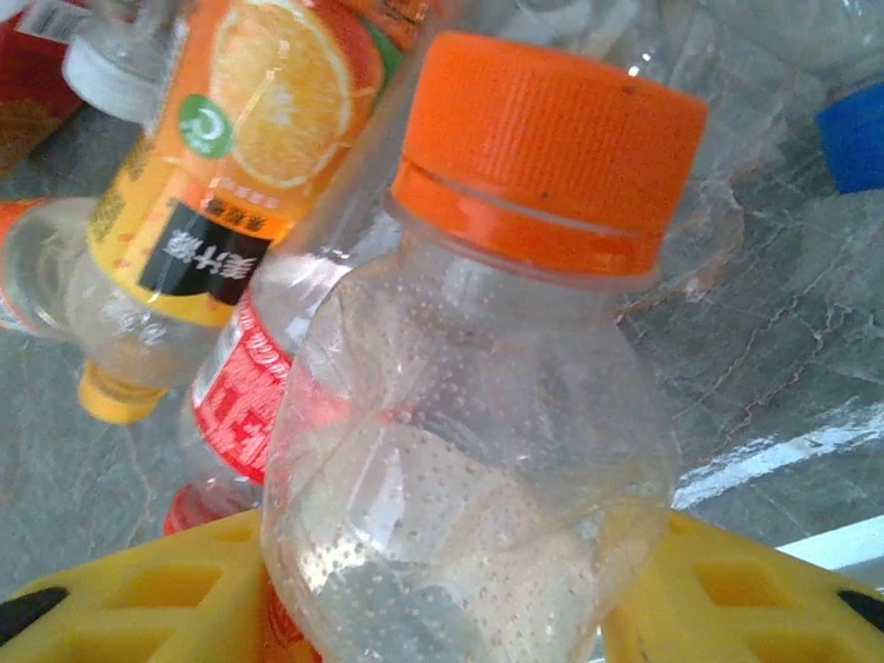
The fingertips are 8 cm off the floor.
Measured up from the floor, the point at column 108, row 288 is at 6 cm.
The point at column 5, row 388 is 0 cm above the floor.
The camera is 16 cm above the floor.
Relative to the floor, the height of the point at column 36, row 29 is 4 cm.
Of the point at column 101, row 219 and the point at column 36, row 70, the point at column 36, row 70 is lower.
